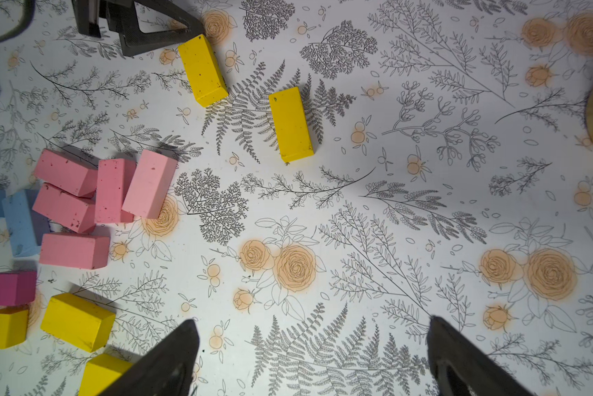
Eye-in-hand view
(1) The matte yellow rectangular brick located at x=106, y=367 should sit in the middle of the final image. Adding canvas is not allowed, only trimming: which side, left or right?
Solution: right
(2) Swinging the camera left or right would put the small yellow block located at x=80, y=323 closer to the centre of view. Which is it?
Solution: left
